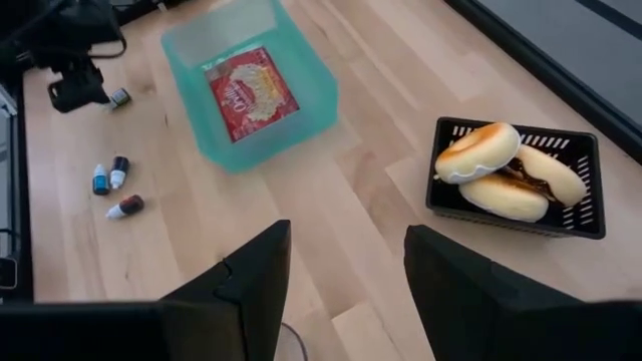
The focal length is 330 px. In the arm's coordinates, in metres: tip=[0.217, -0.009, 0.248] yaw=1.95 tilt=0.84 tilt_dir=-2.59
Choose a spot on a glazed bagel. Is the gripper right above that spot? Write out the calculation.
Glazed bagel: at (483, 151)
Where the gripper would land: (375, 307)
Offset right in the image ≈ 0.110 m
Offset up in the image ≈ 0.124 m
Image right, in the arm's axes = (cos(yaw), sin(yaw)) = (cos(1.95), sin(1.95)) = (-0.370, 0.929)
Image up, in the arm's axes = (-sin(yaw), cos(yaw)) = (-0.929, -0.370)
Move = offset right * image right + offset up * image up = 0.110 * (-0.370, 0.929) + 0.124 * (-0.929, -0.370) = (-0.156, 0.056) m
Goal = tip + move = (0.217, -0.009) + (-0.156, 0.056) = (0.061, 0.047) m
Length of the move = sqrt((-0.156)^2 + 0.056^2) = 0.166 m
Lined up (within 0.02 m)? 0.166 >= 0.02, so no
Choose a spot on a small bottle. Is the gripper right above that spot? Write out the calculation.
Small bottle: at (132, 205)
Where the gripper would land: (375, 307)
Offset right in the image ≈ -0.308 m
Offset up in the image ≈ 0.127 m
Image right, in the arm's axes = (cos(yaw), sin(yaw)) = (cos(1.95), sin(1.95)) = (-0.370, 0.929)
Image up, in the arm's axes = (-sin(yaw), cos(yaw)) = (-0.929, -0.370)
Move = offset right * image right + offset up * image up = -0.308 * (-0.370, 0.929) + 0.127 * (-0.929, -0.370) = (-0.004, -0.333) m
Goal = tip + move = (0.217, -0.009) + (-0.004, -0.333) = (0.213, -0.342) m
Length of the move = sqrt((-0.004)^2 + (-0.333)^2) = 0.333 m
Lined up (within 0.02 m)? 0.333 >= 0.02, so no
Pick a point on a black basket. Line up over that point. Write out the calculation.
Black basket: at (572, 145)
Where the gripper would land: (375, 307)
Offset right in the image ≈ 0.214 m
Offset up in the image ≈ 0.149 m
Image right, in the arm's axes = (cos(yaw), sin(yaw)) = (cos(1.95), sin(1.95)) = (-0.370, 0.929)
Image up, in the arm's axes = (-sin(yaw), cos(yaw)) = (-0.929, -0.370)
Move = offset right * image right + offset up * image up = 0.214 * (-0.370, 0.929) + 0.149 * (-0.929, -0.370) = (-0.218, 0.144) m
Goal = tip + move = (0.217, -0.009) + (-0.218, 0.144) = (-0.001, 0.135) m
Length of the move = sqrt((-0.218)^2 + 0.144^2) = 0.261 m
Lined up before moving (within 0.02 m)? 0.261 >= 0.02, so no
